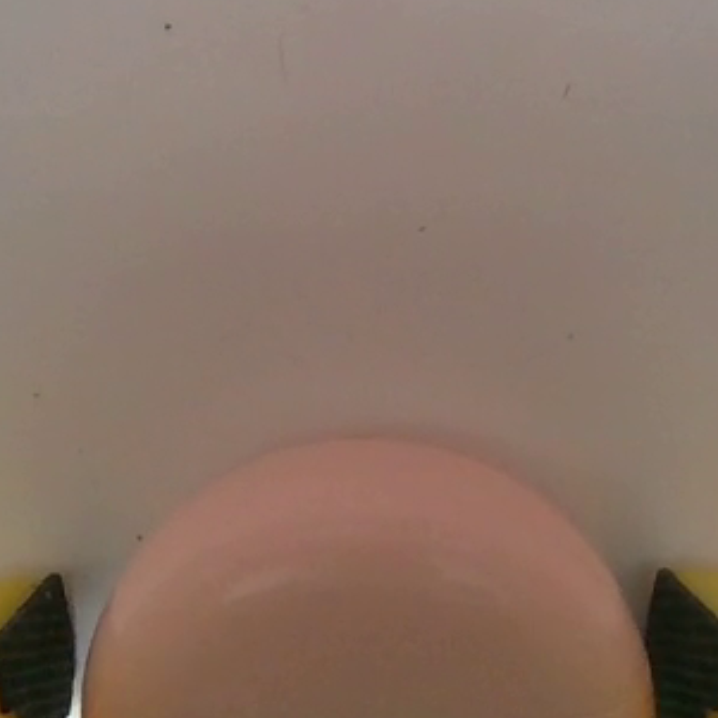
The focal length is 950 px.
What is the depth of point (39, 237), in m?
0.09
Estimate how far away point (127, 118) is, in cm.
8.2
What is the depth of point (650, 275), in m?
0.08
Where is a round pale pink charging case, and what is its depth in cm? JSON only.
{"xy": [366, 642], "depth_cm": 7.6}
